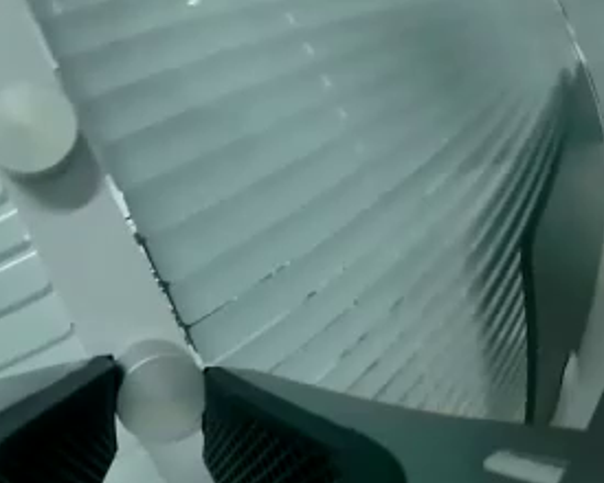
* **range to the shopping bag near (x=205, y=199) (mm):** no shopping bag visible
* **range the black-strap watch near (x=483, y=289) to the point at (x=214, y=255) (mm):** no black-strap watch in view
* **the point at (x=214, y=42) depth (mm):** 136
